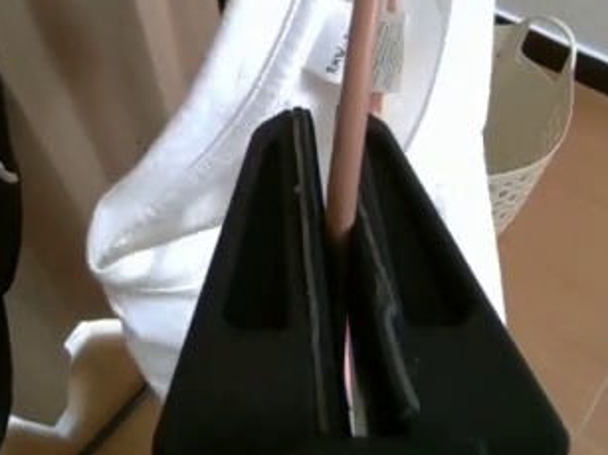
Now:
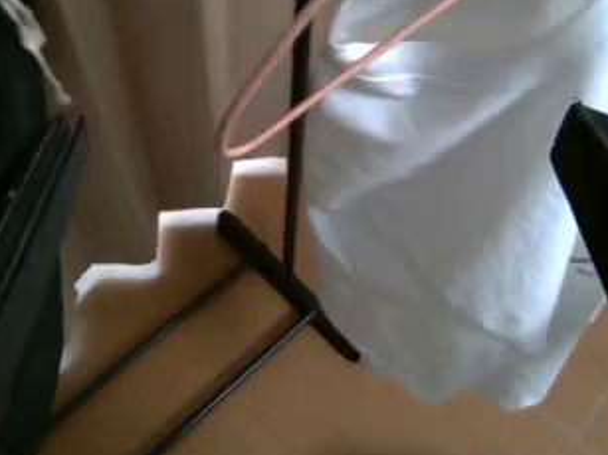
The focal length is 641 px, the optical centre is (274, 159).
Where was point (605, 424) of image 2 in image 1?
[606, 417]
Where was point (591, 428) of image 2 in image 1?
[593, 423]
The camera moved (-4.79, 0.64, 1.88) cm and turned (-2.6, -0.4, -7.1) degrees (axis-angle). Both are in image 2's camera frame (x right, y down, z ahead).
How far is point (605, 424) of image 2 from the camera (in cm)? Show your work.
Match in image 1: (606, 417)
Lens distortion: small
Corrected for the turn = (606, 417) rotated by (2.6, 0.4, 7.1) degrees = (573, 423)
Parallax in x = 573 - 605 = -32 px
Pixels from centre = 573 - 274 = 299 px
Depth = (focal length × move right - pixels from centre × move ahead) / parallax = (641 × (-4.79) - 299 × 1.88) / (-32) = (-3070.39 - 562.12) / (-32) = -3632.51 / (-32) = 113.5 cm
